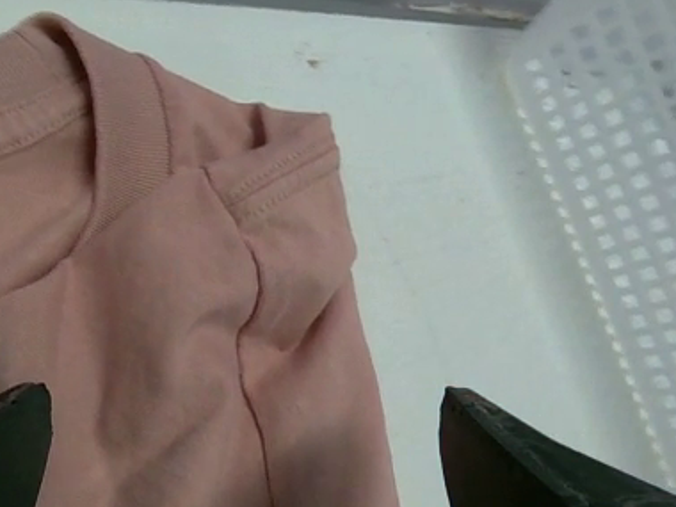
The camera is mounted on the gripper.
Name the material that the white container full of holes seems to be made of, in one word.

Plastic

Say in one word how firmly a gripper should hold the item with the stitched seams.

Gently

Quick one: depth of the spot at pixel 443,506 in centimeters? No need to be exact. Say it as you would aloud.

twenty-three centimetres

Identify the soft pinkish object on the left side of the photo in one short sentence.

It is a shirt.

